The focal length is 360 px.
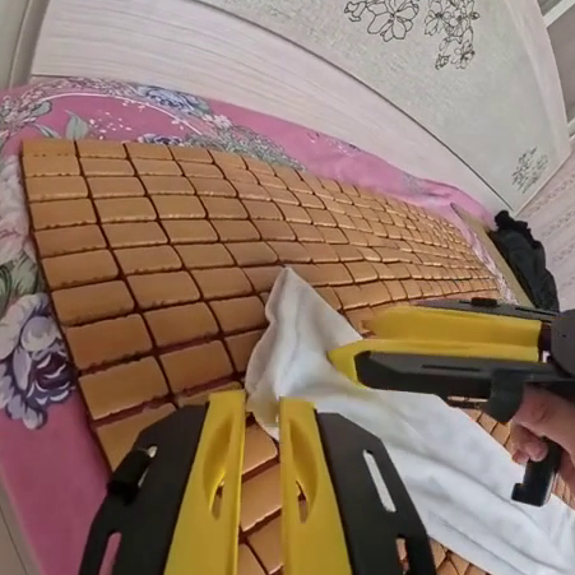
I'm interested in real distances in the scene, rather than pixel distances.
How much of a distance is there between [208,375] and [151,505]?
15.0 cm

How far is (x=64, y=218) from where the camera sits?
0.746 ft

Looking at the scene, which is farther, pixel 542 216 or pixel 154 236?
pixel 542 216

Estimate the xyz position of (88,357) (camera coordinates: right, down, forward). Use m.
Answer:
(-0.110, 0.034, 0.178)

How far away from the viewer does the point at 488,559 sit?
0.25 meters

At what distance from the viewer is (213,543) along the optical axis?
59 millimetres

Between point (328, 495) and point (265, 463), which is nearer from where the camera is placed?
point (328, 495)

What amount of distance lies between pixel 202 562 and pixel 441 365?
0.449 ft

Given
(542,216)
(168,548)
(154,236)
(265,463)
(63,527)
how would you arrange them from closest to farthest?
(168,548), (63,527), (265,463), (154,236), (542,216)

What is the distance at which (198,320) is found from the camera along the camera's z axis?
0.773 ft

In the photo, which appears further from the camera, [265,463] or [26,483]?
[265,463]

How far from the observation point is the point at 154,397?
186 mm

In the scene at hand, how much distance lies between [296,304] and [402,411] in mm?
129

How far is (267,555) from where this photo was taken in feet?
0.52

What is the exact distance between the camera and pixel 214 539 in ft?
0.20

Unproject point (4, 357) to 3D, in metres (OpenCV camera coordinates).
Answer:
(-0.165, 0.030, 0.168)

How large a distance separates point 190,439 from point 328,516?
0.04m

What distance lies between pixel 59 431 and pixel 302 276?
24.3cm

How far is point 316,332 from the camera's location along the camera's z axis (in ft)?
0.94

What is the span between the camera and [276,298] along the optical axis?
0.28 metres

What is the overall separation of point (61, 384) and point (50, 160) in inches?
7.61

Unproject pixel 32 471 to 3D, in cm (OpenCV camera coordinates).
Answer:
(-13.7, 8.8, 14.2)

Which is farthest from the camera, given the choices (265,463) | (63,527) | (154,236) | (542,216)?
(542,216)
